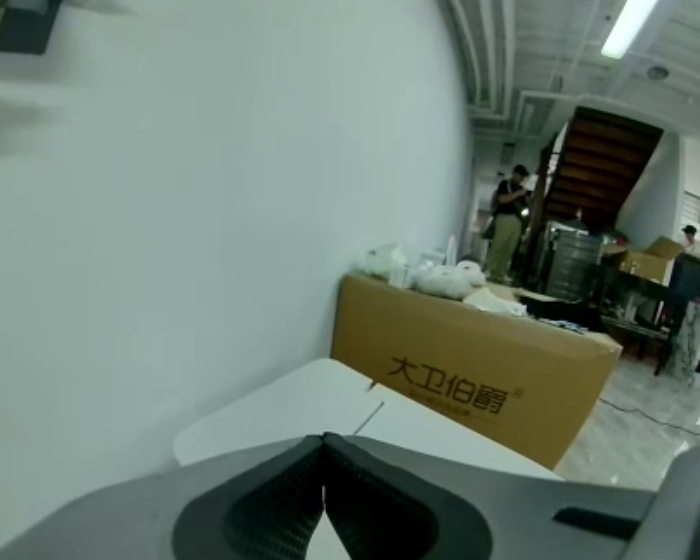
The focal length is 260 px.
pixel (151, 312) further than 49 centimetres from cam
nope
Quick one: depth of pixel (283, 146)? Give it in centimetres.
50.0 centimetres
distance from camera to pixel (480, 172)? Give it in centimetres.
413.3 centimetres
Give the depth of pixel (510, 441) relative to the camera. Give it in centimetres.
62.2 centimetres
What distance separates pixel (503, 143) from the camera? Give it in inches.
155.1 inches
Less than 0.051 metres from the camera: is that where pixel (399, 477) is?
nope
